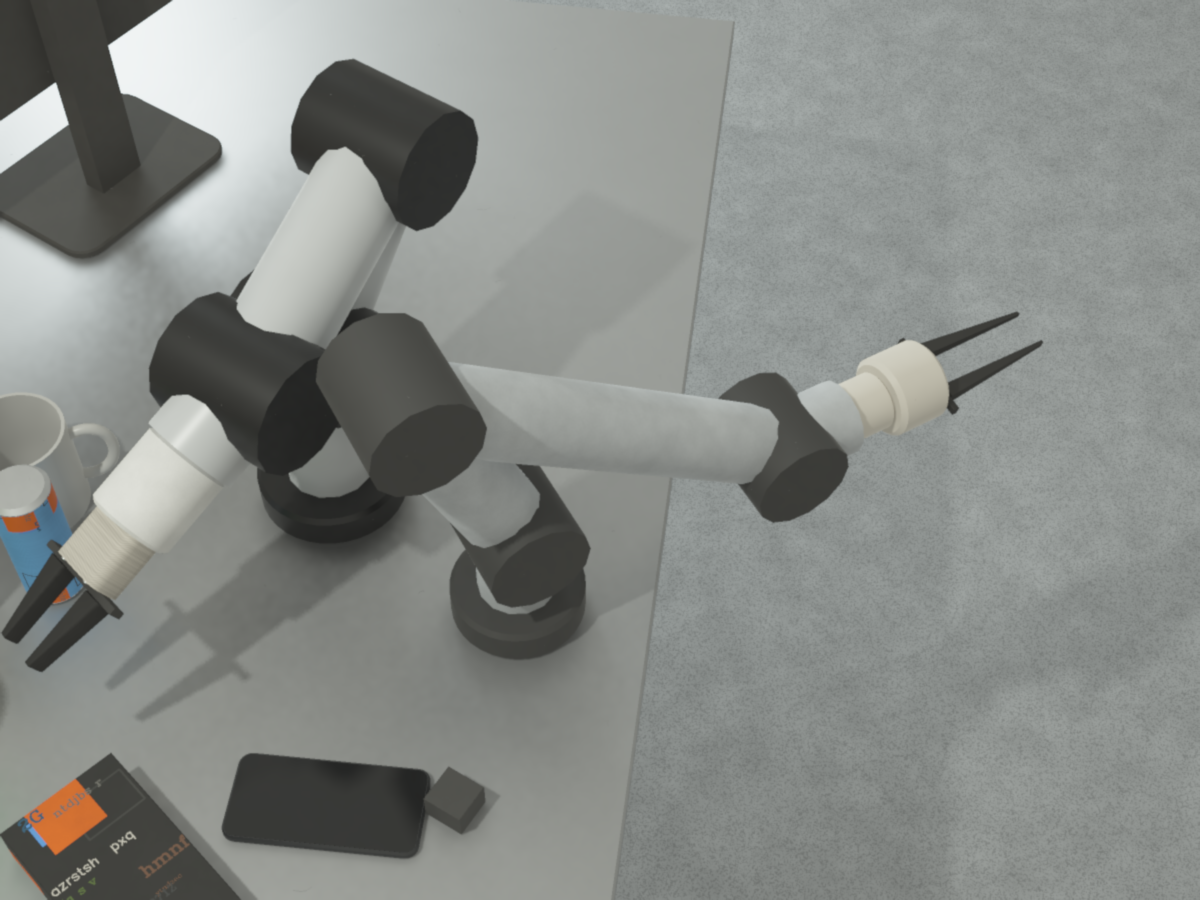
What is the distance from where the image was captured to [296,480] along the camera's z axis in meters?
1.435

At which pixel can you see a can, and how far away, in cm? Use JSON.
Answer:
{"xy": [32, 523], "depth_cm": 131.6}

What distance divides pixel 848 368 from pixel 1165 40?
1134 mm

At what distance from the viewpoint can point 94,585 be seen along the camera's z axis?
46.82 inches

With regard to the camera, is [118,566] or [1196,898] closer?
[118,566]

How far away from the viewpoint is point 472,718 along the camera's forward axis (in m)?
1.339

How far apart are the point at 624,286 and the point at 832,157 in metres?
1.447

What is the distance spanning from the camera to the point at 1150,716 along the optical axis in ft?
7.417

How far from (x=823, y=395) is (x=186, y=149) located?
0.789 meters

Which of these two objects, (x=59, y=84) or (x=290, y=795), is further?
(x=59, y=84)

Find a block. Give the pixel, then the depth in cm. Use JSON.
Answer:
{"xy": [454, 800], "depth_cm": 126.4}

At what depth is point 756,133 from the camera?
3.034 metres

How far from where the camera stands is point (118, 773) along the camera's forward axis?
1258 millimetres

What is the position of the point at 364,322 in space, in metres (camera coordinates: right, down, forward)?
(-0.164, -0.089, 1.135)

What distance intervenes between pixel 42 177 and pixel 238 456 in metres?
0.687

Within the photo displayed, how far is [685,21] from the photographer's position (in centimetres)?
193.5

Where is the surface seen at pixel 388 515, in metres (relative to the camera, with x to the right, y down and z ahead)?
(-0.189, 0.059, 1.455)

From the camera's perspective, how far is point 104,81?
164.4 cm

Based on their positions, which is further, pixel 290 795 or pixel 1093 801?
pixel 1093 801
